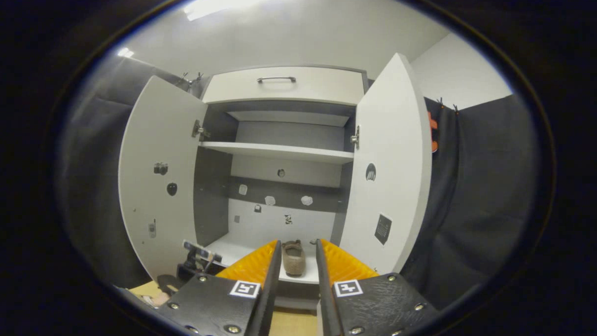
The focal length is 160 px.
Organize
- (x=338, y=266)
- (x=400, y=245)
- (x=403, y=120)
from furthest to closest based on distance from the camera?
(x=403, y=120)
(x=400, y=245)
(x=338, y=266)

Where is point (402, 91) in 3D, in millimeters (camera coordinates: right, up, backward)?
(134, 116, -151)

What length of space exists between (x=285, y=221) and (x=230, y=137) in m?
0.495

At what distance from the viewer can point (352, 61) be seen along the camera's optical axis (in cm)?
115.3

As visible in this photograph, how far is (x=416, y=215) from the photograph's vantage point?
11.7 cm

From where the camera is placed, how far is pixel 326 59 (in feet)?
3.845

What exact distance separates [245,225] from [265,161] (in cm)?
36.6

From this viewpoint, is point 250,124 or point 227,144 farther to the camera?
point 250,124

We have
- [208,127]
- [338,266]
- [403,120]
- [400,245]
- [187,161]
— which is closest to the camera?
[338,266]

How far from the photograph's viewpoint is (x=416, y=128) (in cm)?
12.9

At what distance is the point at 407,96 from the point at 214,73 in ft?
1.993

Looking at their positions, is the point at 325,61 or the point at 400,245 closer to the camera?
the point at 400,245

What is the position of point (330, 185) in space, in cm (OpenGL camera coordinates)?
(13.8, -8.6, -66.4)

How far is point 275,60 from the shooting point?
1.210 metres

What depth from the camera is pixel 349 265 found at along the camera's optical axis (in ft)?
0.285

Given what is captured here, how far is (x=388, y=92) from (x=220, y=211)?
733mm

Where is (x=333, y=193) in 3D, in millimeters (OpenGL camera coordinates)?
(153, -122, -660)

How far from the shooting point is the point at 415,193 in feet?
0.407

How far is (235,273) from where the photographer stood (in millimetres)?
76

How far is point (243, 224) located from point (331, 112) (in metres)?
0.665

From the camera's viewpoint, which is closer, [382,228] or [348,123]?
[382,228]

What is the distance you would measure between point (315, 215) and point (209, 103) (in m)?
0.653

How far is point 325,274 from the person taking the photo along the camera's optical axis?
77 millimetres
